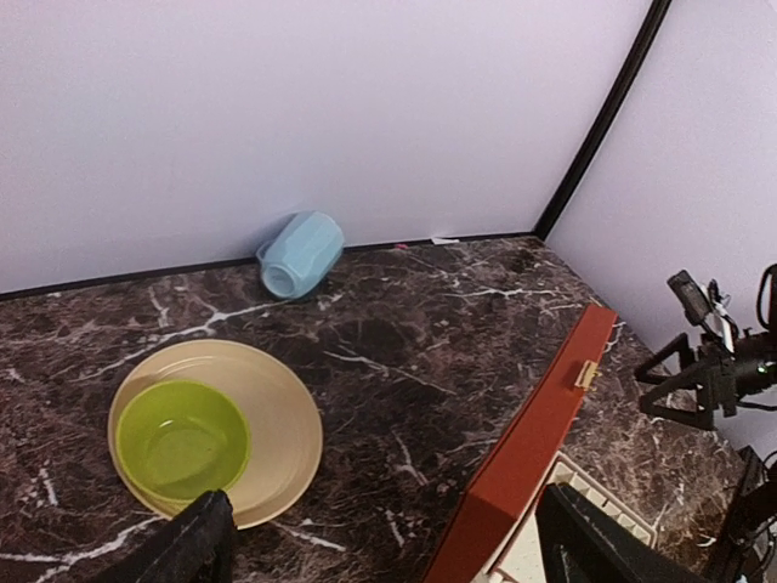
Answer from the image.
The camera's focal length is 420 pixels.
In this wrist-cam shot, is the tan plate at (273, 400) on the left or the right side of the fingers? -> Left
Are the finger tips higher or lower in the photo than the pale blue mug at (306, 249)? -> Lower
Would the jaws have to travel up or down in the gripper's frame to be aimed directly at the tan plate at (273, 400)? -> Down
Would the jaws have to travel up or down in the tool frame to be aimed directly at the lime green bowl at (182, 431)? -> Down
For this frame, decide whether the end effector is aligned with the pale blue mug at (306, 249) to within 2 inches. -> No
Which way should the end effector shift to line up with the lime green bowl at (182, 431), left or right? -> Left
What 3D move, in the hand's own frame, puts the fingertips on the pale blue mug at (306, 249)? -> 3.6 inches left, 2.7 inches down and 16.3 inches forward
